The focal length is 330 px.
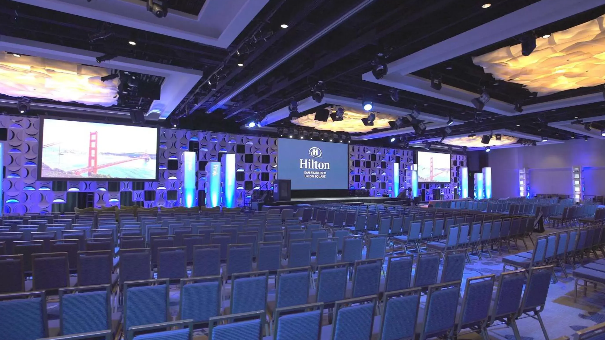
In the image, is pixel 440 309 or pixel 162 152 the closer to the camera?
pixel 440 309

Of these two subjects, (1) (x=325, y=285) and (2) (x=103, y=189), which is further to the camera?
(2) (x=103, y=189)

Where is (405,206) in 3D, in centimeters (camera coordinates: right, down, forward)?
(492, 175, 1544)

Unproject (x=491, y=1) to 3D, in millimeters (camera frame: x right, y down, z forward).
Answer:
(2891, -2580, 4956)

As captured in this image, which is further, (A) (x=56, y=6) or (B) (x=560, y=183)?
(B) (x=560, y=183)

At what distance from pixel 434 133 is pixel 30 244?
735 inches

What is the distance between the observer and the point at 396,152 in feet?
78.6

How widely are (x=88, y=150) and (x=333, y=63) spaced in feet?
34.5

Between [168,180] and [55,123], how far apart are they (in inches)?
189

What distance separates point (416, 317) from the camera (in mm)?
2684

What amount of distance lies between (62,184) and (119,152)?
2546 mm

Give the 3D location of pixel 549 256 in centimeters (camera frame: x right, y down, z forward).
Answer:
(429, 151, 558)

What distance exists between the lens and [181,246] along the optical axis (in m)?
4.29

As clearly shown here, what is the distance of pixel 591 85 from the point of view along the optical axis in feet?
32.4

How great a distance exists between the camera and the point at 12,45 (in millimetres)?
6975

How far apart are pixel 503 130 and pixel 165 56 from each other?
16.8 metres

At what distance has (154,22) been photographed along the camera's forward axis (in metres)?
6.40

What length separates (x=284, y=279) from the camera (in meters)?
3.18

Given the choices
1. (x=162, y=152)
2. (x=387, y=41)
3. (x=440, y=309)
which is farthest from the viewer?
(x=162, y=152)

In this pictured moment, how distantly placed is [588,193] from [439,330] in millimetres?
26214

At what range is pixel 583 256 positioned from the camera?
7.34 meters

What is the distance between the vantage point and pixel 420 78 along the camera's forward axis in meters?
9.78

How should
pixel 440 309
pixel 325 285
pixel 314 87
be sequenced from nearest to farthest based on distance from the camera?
pixel 440 309 < pixel 325 285 < pixel 314 87
